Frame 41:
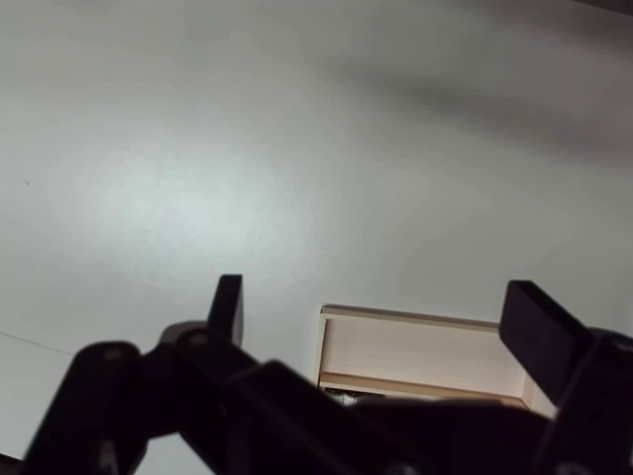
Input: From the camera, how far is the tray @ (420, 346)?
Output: 587 mm.
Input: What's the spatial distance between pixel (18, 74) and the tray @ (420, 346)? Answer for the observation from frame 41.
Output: 571 mm.
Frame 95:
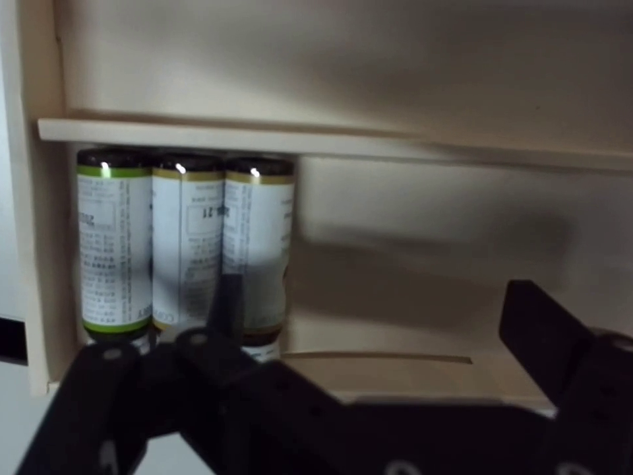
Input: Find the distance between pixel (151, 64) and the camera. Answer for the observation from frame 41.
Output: 539 mm.
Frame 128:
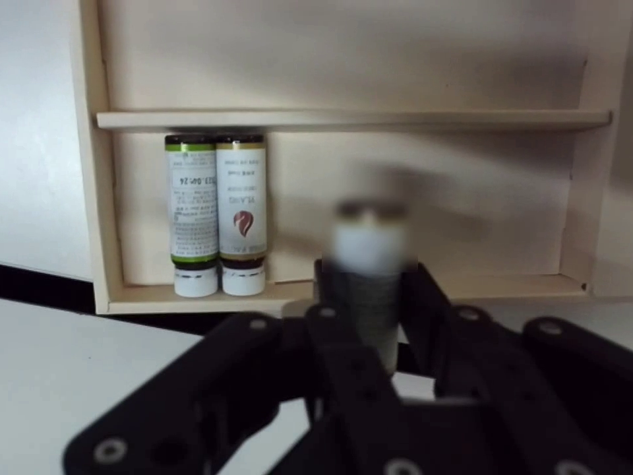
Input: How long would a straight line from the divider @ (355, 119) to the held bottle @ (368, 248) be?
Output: 96 mm.
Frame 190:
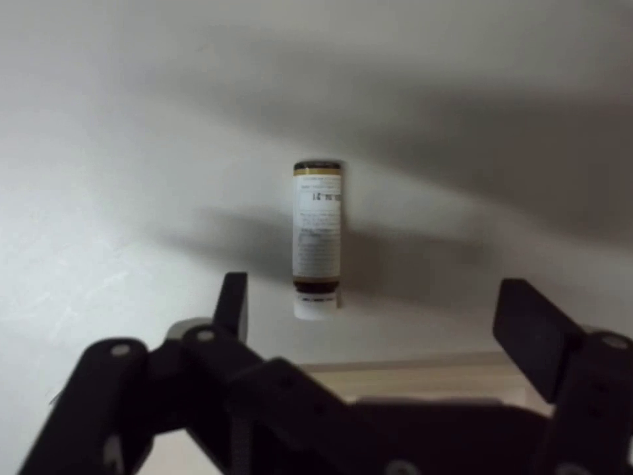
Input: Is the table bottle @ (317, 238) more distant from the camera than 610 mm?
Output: No.
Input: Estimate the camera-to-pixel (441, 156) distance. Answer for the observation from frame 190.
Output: 265 mm.
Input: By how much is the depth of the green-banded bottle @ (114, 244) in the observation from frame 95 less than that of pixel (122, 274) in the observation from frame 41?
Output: 431 mm.
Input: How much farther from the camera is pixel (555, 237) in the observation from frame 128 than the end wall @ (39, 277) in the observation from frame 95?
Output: 118 mm.
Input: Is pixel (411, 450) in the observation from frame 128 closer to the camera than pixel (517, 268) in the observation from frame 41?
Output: Yes.
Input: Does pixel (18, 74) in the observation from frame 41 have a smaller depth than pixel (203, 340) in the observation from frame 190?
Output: No.
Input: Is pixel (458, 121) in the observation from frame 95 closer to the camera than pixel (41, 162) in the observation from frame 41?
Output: Yes.
